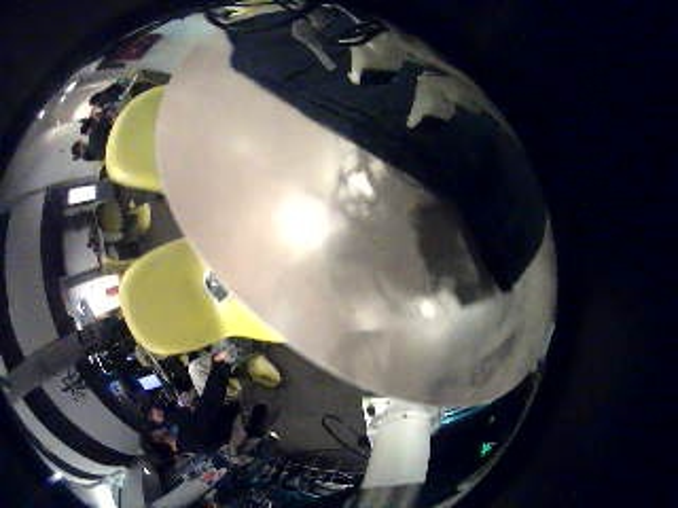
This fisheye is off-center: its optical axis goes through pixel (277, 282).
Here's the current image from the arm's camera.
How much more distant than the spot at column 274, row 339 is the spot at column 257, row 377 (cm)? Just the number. 83.5
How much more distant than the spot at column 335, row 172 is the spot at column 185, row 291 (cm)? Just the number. 56.4
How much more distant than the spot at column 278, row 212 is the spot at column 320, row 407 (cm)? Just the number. 112.9
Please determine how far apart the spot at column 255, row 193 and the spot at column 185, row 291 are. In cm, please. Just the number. 66.8
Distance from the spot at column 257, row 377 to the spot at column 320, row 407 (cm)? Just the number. 69.1
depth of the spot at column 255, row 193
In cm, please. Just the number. 11.3
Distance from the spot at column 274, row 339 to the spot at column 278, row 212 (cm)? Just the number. 54.8
